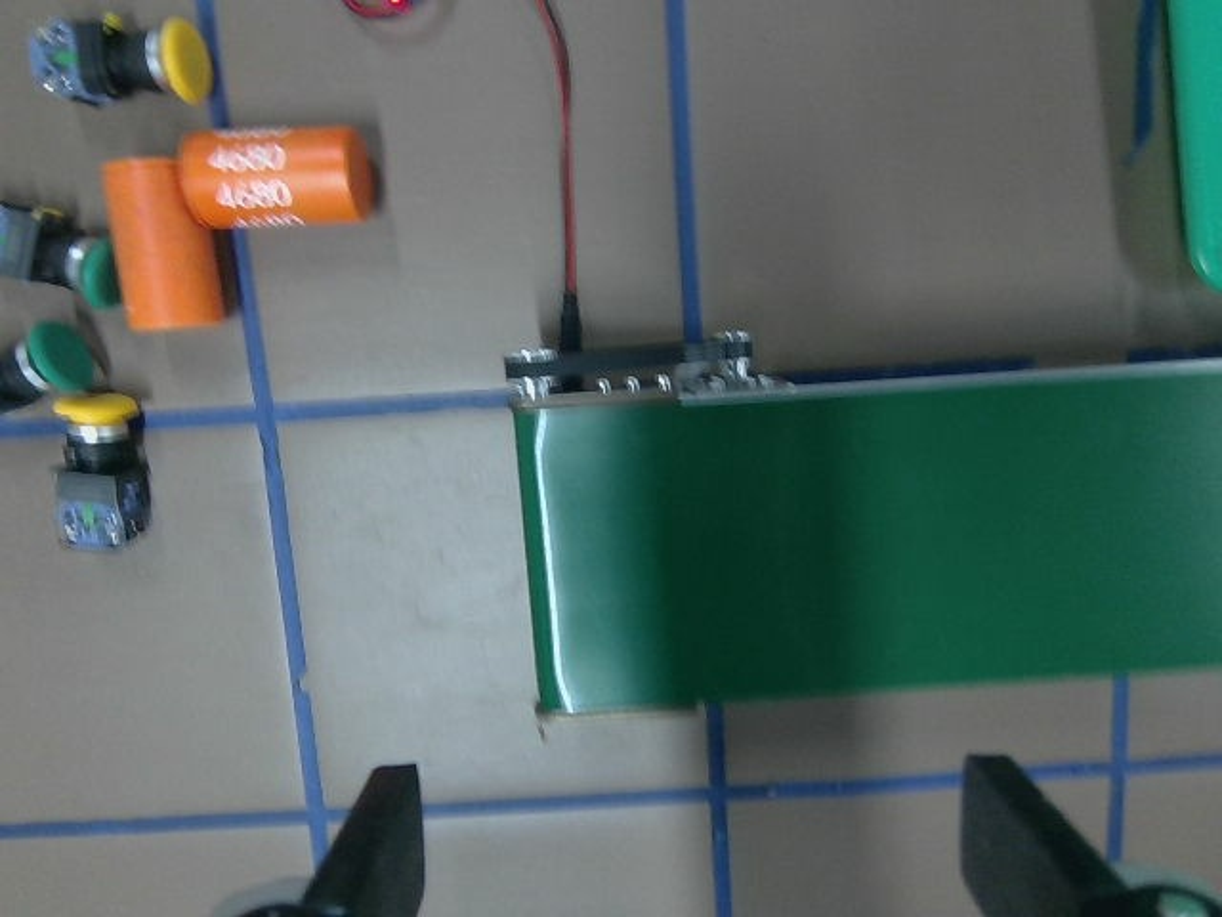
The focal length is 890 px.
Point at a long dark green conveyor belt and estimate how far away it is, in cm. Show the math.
Location: (829, 539)
Edge pixels: (867, 385), (885, 686)
Apparent span = √((885 − 867)² + (686 − 385)²) = 302 px
Actual span ≈ 13.9 cm
Distance = focal length × actual span / apparent span = 890 × 13.9 / 302 = 41.0 cm
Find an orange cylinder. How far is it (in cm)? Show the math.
Location: (260, 176)
Edge pixels: (183, 181), (371, 172)
Apparent span = √((371 − 183)² + (181 − 172)²) = 188 px
Actual span ≈ 8.6 cm
Distance = focal length × actual span / apparent span = 890 × 8.6 / 188 = 40.7 cm
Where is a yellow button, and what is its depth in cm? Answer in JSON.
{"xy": [111, 409], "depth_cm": 44.4}
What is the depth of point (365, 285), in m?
0.45
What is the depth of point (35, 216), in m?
0.43
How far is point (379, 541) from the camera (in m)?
0.47
